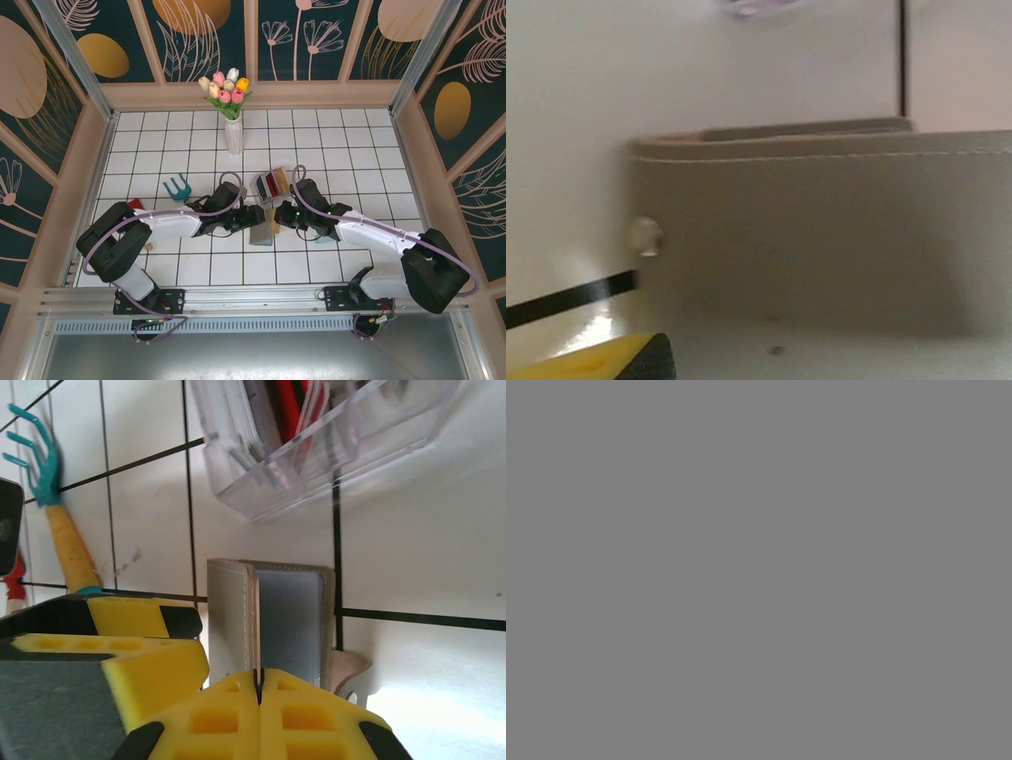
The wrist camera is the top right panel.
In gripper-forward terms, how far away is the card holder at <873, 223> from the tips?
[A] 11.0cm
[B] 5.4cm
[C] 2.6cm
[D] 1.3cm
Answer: [D] 1.3cm
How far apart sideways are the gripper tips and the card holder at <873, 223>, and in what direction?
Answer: Right by 0.4cm.
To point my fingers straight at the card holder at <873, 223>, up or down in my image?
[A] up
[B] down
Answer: [A] up
